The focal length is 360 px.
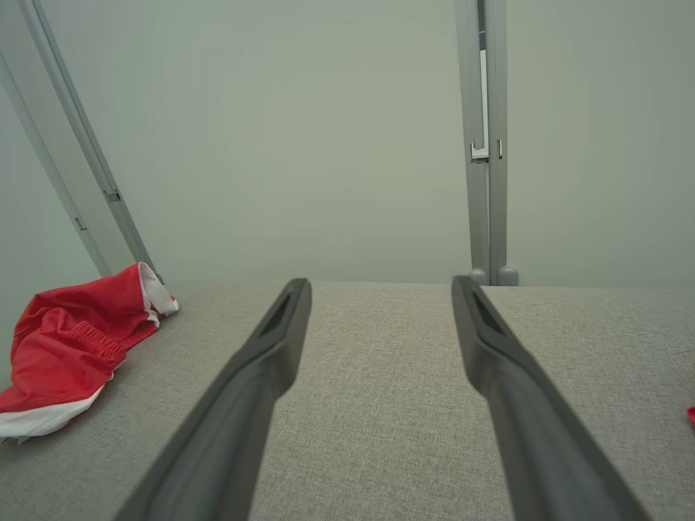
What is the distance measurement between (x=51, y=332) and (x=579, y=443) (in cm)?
48.5

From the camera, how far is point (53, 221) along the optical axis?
32.54 inches

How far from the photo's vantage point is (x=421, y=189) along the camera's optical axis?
2.217 ft

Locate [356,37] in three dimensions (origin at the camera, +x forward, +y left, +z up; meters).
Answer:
(0.598, -0.016, 0.381)

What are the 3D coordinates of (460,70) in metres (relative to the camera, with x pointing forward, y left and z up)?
(0.567, -0.186, 0.313)

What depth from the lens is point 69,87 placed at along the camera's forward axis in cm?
83.9

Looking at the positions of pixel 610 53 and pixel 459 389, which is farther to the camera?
pixel 610 53

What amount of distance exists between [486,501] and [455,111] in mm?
570

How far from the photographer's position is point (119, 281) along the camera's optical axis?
1.430 feet

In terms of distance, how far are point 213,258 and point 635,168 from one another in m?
0.907

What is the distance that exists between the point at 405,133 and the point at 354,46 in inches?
6.69

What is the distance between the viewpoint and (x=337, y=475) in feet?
0.790

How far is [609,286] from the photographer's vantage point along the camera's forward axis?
61.9 centimetres

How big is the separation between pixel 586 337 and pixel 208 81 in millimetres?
779

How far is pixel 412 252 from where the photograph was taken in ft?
2.432

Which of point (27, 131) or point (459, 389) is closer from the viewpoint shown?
point (459, 389)

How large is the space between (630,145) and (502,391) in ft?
2.078

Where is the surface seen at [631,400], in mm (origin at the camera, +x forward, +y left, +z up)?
(241, -207, -102)

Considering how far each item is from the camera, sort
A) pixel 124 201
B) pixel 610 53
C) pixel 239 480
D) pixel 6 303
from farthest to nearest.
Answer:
pixel 124 201, pixel 6 303, pixel 610 53, pixel 239 480

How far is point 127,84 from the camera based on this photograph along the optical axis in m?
0.789

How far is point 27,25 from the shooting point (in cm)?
77.5

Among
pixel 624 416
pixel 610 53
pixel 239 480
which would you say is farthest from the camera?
pixel 610 53
